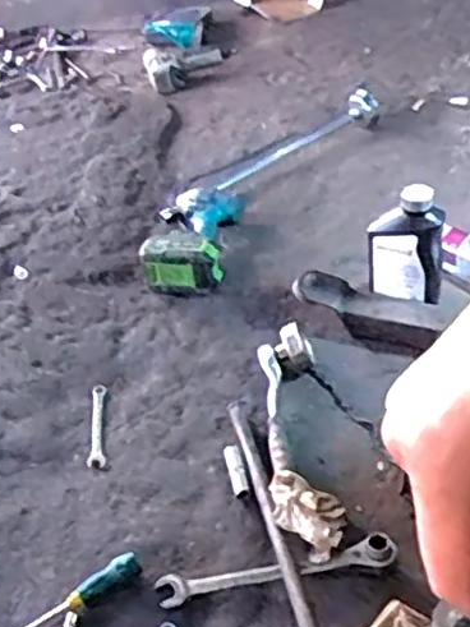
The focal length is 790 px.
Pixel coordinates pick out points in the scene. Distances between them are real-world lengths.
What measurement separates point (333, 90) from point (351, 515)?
1.251m

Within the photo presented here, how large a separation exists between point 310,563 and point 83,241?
2.800ft

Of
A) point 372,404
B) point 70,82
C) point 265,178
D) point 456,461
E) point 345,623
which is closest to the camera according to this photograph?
point 456,461

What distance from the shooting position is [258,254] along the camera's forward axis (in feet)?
4.821

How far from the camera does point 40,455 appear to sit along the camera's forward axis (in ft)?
3.668

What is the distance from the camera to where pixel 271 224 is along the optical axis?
1.549m

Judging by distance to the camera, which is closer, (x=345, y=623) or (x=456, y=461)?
(x=456, y=461)

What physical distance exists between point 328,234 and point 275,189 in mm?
234

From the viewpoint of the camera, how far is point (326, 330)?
129.2 cm

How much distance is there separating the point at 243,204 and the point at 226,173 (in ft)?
0.641

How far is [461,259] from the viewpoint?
1338mm

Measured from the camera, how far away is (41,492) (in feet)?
3.489

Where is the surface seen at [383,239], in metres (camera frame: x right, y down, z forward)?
(0.221, -0.110, 1.196)

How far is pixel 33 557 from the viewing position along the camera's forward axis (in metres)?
0.990

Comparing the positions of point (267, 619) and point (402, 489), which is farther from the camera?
point (402, 489)

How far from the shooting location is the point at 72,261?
150.5 centimetres

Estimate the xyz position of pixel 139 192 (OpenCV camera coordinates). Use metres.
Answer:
(-0.200, -0.254, 1.661)

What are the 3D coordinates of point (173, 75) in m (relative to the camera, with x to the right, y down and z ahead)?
(-0.163, -0.617, 2.083)

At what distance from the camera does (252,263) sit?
1.450m

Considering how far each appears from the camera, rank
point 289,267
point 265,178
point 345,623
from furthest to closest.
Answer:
point 265,178
point 289,267
point 345,623

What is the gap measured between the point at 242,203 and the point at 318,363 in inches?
18.80

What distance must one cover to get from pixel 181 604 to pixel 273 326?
1.726ft

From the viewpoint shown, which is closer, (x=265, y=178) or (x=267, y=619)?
(x=267, y=619)
